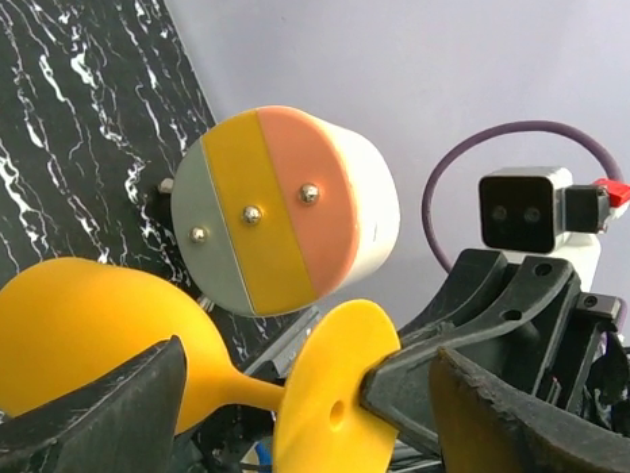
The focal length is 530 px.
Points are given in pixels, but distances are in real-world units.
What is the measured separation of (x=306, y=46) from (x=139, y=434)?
78.7 centimetres

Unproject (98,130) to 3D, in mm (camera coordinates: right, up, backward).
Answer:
(-250, 122, -615)

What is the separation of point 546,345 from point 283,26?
71.9 centimetres

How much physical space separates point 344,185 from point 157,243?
0.806 ft

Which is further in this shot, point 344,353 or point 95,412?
point 344,353

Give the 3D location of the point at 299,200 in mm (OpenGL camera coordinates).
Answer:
(-17, 38, -572)

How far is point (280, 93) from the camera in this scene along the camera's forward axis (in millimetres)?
851

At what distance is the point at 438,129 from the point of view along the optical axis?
771 millimetres

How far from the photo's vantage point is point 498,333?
209 mm

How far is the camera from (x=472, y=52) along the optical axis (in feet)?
2.393

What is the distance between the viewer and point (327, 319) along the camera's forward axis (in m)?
0.153

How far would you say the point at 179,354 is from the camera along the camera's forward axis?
129 millimetres

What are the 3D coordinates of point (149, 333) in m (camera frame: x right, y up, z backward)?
(-0.065, -0.038, -0.204)

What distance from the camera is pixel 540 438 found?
0.075 metres

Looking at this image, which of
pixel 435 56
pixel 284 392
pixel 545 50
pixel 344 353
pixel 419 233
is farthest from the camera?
pixel 419 233

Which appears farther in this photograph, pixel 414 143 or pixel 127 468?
pixel 414 143

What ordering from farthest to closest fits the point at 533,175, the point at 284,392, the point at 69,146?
the point at 69,146
the point at 533,175
the point at 284,392

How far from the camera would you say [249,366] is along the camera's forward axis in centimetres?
72.3

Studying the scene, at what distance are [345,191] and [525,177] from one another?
11.81 inches

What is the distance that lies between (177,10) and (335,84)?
0.934 feet

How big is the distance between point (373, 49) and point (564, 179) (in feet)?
1.870

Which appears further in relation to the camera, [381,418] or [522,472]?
[381,418]

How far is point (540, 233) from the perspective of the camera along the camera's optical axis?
265mm
